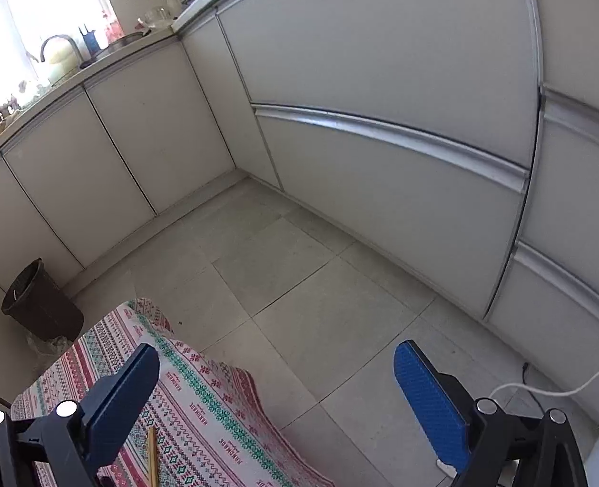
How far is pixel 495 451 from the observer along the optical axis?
4.4cm

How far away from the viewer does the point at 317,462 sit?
1.437 ft

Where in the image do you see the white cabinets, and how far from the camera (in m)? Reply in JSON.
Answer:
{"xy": [111, 154], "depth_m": 0.897}

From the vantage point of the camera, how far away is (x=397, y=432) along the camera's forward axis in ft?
1.467

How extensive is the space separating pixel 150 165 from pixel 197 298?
57.7 centimetres

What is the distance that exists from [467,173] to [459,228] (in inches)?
4.16

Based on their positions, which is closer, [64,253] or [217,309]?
[217,309]

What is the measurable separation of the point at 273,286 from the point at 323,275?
0.141 m

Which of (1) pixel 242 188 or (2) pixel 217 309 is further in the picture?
(1) pixel 242 188

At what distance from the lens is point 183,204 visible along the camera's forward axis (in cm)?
118.4

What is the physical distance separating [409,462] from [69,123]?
4.472 feet

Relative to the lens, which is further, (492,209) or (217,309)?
(217,309)

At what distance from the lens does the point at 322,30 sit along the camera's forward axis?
0.397m

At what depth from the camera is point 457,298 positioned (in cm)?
52.6

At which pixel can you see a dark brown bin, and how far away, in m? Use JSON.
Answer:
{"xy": [42, 303], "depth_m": 0.701}

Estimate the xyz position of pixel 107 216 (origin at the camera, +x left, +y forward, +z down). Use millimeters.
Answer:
(761, 986, -120)

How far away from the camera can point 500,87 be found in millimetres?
240

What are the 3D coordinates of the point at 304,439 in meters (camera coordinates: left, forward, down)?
(-0.017, 0.481, 0.380)

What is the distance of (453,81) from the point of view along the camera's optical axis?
0.290 meters
